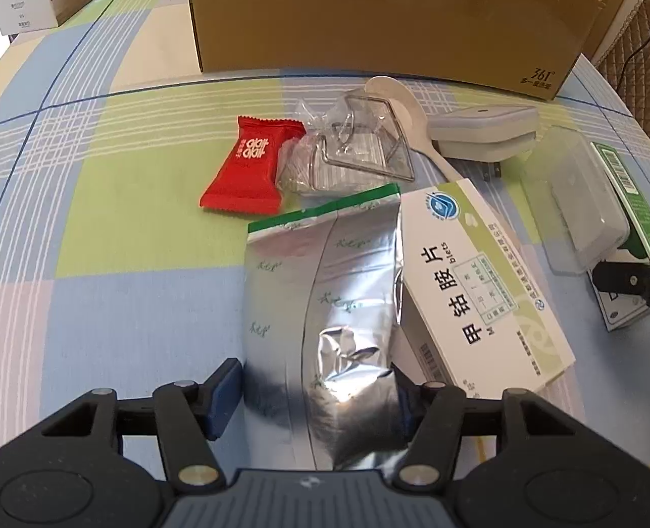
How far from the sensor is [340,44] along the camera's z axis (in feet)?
0.844

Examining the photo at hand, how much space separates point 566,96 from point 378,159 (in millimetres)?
296

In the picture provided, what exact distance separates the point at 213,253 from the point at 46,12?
16.89 inches

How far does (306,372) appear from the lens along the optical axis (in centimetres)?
11.7

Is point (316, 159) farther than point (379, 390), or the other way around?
point (316, 159)

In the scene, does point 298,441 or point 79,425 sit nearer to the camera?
point 79,425

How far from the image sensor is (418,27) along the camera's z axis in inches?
9.52

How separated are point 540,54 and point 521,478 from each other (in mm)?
342

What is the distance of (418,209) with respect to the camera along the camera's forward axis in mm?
189

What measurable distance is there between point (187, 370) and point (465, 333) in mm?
129

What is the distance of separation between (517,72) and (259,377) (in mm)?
331

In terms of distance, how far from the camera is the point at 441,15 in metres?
0.231

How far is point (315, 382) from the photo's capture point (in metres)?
0.114

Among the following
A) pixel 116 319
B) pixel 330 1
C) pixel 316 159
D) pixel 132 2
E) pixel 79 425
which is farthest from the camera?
pixel 132 2

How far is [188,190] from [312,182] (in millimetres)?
77

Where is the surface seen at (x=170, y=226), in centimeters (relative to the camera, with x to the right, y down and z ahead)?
(-8.7, -2.2, 19.9)

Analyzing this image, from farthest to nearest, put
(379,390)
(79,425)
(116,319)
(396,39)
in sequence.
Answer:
(396,39)
(116,319)
(379,390)
(79,425)

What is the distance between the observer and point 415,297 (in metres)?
0.165

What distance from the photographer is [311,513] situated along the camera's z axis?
0.163 feet

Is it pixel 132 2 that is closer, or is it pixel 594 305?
pixel 594 305

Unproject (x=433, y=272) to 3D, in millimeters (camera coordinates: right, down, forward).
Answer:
(51, 4, 172)

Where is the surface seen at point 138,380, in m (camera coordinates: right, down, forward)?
(-0.088, 0.055, 0.156)

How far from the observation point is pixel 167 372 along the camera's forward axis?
16.0 centimetres
